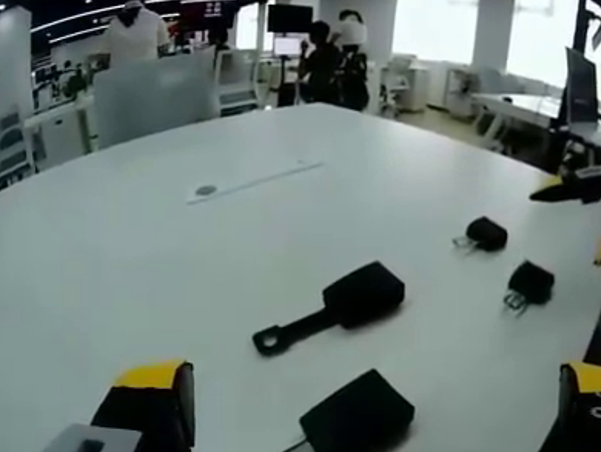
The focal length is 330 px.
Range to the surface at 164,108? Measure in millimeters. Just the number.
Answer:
1022
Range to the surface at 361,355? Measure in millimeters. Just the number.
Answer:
277
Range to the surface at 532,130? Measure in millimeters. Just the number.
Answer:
1982
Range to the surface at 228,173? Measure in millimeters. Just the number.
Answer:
642
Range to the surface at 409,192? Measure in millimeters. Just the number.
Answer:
551
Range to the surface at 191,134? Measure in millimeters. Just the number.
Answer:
902
